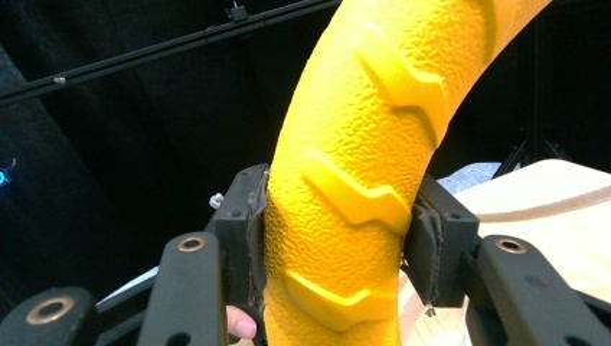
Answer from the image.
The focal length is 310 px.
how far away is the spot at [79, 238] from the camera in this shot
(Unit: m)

approximately 1.151 m

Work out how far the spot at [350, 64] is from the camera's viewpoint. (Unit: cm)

approximately 7.0 cm

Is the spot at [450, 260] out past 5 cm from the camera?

yes

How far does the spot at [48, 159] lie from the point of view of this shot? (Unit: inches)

approximately 40.9 in

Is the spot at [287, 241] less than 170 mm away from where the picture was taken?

yes

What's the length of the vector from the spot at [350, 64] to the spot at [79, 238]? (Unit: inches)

approximately 55.0 in

